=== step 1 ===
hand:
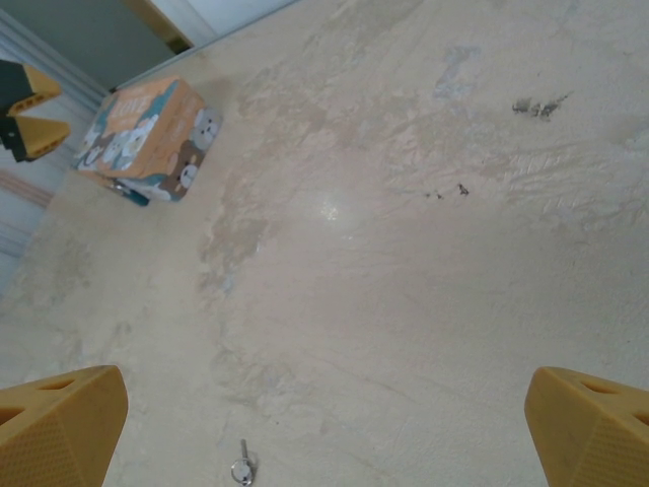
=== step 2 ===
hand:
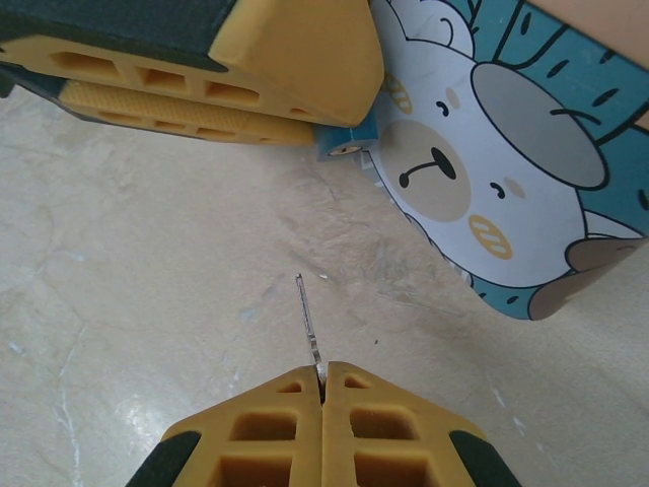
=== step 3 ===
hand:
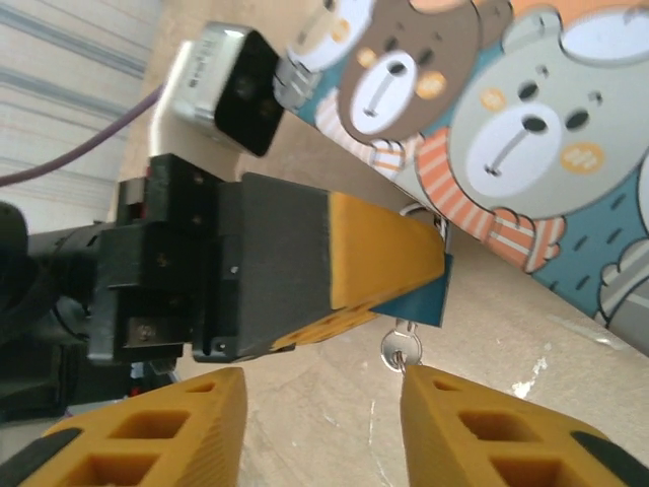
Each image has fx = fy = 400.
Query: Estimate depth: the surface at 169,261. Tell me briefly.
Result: It's 12.8 cm away.
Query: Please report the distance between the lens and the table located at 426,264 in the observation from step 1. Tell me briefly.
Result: Around 26.6 cm.
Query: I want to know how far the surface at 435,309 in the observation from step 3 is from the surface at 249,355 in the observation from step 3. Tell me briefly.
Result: Somewhere around 6.4 cm.
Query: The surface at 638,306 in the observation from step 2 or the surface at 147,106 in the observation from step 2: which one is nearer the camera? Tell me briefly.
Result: The surface at 147,106 in the observation from step 2 is the nearer one.
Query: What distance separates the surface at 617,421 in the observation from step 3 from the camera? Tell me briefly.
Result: Looks like 13.3 cm.
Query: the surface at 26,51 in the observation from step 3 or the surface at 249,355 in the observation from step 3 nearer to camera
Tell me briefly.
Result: The surface at 249,355 in the observation from step 3 is nearer the lens.
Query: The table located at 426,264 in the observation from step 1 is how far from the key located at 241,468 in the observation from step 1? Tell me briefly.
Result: About 18.9 cm, straight-line.
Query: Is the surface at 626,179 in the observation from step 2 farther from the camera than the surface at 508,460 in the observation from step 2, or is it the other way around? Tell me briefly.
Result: Farther: the surface at 508,460 in the observation from step 2
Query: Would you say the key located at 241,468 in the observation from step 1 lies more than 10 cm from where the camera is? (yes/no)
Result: yes
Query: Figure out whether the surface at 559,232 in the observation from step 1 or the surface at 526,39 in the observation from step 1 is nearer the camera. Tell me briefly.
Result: The surface at 559,232 in the observation from step 1 is nearer the lens.
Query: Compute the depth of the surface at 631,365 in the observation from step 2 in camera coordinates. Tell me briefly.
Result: Somewhere near 12.9 cm.
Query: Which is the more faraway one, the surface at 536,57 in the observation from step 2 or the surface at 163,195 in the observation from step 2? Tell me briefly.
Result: The surface at 163,195 in the observation from step 2 is the farther one.
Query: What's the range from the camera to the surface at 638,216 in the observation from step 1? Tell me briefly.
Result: The camera is 21.1 cm from the surface at 638,216 in the observation from step 1.
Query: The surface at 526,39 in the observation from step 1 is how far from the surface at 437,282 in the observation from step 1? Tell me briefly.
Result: About 20.3 cm, straight-line.
